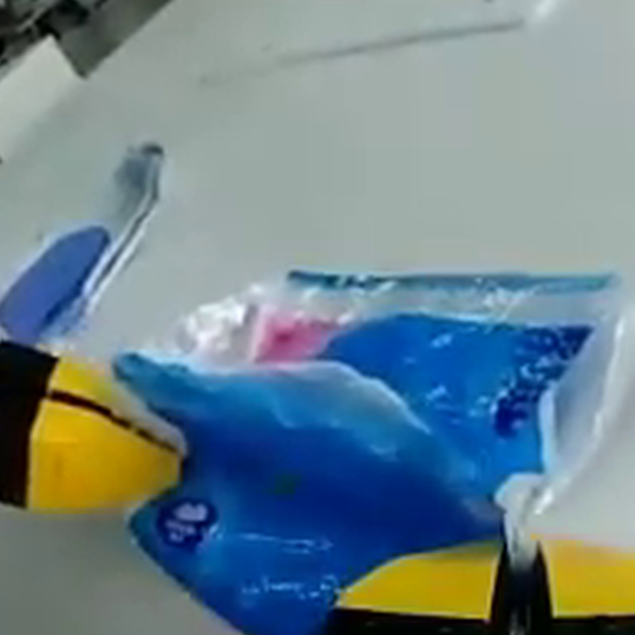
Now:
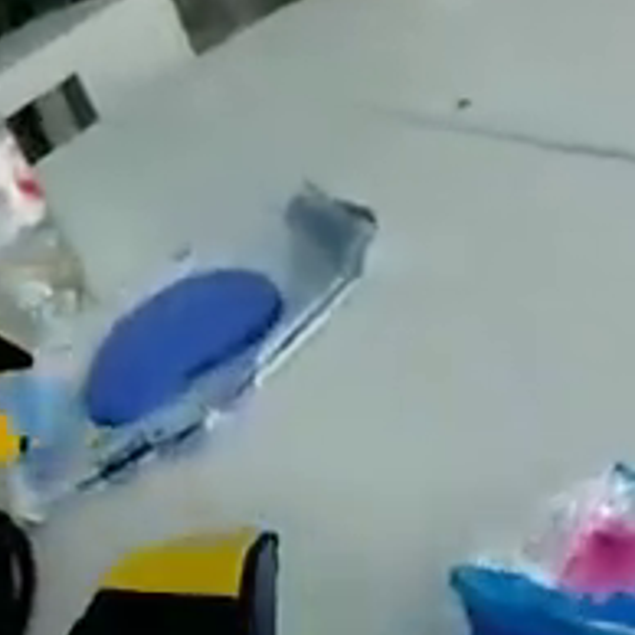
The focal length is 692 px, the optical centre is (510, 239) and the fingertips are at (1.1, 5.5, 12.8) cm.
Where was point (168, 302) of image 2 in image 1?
[31, 274]
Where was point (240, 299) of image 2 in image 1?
[80, 250]
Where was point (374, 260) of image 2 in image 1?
[169, 185]
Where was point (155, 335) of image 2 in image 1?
[23, 301]
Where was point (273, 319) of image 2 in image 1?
[99, 255]
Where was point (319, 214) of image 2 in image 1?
[133, 164]
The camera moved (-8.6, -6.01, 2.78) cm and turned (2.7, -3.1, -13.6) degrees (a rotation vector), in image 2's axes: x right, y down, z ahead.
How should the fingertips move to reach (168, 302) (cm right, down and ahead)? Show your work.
Same point in image 1: (31, 274)
Lens distortion: too large to triangulate
Estimated depth ≈ 31.9 cm
Right of the camera ≈ -17.3 cm
Down from the camera ≈ 3.2 cm
From the fingertips = (right, down, depth) − fingertips = (-17.3, 3.2, 31.9) − (1.1, 5.5, 12.8) = (-18.4, -2.3, 19.1) cm
Would the fingertips close on that exact spot? no
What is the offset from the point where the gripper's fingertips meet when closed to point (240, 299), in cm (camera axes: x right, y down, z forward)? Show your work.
Same point in image 1: (80, 250)
Lens distortion: too large to triangulate
Estimated depth ≈ 30.8 cm
Right of the camera ≈ -12.8 cm
Down from the camera ≈ 2.9 cm
From the fingertips = (right, down, depth) − fingertips = (-12.8, 2.9, 30.8) − (1.1, 5.5, 12.8) = (-13.9, -2.6, 18.0) cm
Would the fingertips close on that exact spot? no
